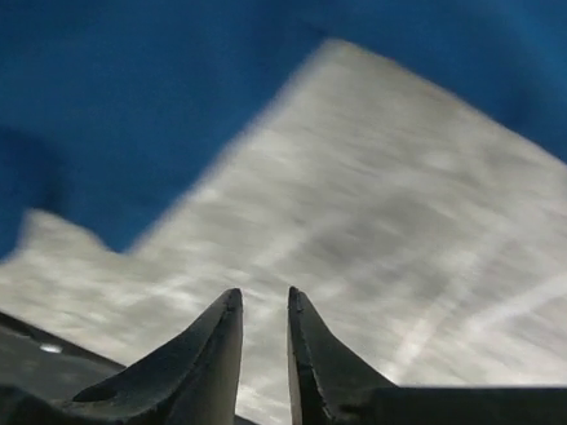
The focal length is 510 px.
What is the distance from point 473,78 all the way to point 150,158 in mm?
117

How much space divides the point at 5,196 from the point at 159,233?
0.060 m

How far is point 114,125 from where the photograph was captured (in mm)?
183

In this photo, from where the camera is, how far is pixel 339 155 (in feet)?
0.617

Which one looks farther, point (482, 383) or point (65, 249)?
point (482, 383)

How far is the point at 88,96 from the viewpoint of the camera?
178mm

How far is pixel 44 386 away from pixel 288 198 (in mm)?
151

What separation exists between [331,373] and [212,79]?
0.120 metres

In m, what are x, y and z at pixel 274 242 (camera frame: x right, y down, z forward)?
(-0.004, 0.012, 0.204)

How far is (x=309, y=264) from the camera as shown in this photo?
8.20 inches

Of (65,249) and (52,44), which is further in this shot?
(65,249)

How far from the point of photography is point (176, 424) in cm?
7.2

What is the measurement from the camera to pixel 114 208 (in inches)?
7.77

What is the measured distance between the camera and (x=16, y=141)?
185mm

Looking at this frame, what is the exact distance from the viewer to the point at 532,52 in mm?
171

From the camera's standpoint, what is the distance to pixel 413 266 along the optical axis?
209 millimetres

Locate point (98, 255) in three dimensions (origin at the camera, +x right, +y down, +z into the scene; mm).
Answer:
(-76, 18, 207)

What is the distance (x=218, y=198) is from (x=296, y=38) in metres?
0.065

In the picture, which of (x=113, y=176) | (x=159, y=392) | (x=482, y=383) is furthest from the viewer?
(x=482, y=383)

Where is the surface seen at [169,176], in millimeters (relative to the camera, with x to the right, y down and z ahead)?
(-43, -13, 192)

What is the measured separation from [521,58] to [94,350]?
8.27 inches

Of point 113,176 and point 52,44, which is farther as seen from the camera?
point 113,176

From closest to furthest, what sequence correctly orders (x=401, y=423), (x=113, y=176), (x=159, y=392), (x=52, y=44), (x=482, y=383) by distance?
(x=401, y=423) → (x=159, y=392) → (x=52, y=44) → (x=113, y=176) → (x=482, y=383)
